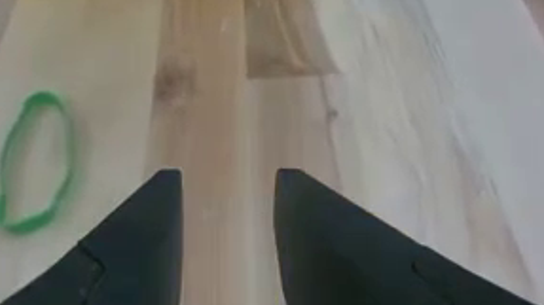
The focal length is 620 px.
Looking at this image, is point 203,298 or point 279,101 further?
point 279,101

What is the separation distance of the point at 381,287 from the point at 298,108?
0.203 metres

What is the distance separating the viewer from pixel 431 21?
30.1 centimetres

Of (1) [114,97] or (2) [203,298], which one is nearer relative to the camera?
(2) [203,298]

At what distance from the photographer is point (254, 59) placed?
11.45 inches

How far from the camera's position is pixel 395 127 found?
261mm

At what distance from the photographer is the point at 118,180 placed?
0.248m

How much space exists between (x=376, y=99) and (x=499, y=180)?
0.058 m

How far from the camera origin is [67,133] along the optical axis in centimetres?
26.5

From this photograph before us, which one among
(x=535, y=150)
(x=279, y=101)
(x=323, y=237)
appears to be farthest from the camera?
(x=279, y=101)

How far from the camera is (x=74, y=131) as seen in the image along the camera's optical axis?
0.873ft

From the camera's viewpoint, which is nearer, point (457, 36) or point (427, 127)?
point (427, 127)

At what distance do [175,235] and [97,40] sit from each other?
0.242 metres

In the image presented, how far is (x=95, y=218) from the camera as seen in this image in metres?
0.237

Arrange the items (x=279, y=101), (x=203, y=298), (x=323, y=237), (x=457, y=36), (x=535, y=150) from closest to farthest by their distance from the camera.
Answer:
(x=323, y=237) < (x=203, y=298) < (x=535, y=150) < (x=279, y=101) < (x=457, y=36)

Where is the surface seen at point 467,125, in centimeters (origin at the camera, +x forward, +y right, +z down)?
(26.0, 7.6, -1.1)

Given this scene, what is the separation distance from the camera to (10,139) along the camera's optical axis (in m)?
0.265

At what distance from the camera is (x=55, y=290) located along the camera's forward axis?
63 mm

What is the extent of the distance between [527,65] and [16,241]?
22.5cm

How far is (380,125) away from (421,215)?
44 millimetres

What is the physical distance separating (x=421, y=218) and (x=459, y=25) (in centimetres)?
11.1

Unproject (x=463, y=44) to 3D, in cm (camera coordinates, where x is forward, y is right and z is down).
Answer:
(29.1, 8.5, -4.9)

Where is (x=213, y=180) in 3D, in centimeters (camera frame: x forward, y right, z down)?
(24.7, -2.4, 1.1)
